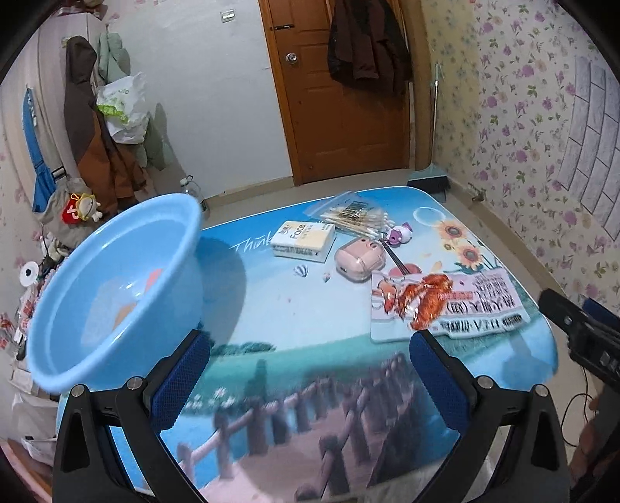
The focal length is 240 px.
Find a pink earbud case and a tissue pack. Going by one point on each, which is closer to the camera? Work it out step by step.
Pink earbud case: at (359, 257), depth ~ 22.0 cm
Tissue pack: at (302, 239), depth ~ 26.0 cm
Depths: 22.0 < 26.0
Closer: pink earbud case
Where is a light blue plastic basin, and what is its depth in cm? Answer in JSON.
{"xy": [112, 286], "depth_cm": 24.7}
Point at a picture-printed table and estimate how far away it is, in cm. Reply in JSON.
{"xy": [293, 348], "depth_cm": 18.9}
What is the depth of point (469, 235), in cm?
25.9
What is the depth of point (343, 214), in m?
0.283
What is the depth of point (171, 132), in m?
1.172
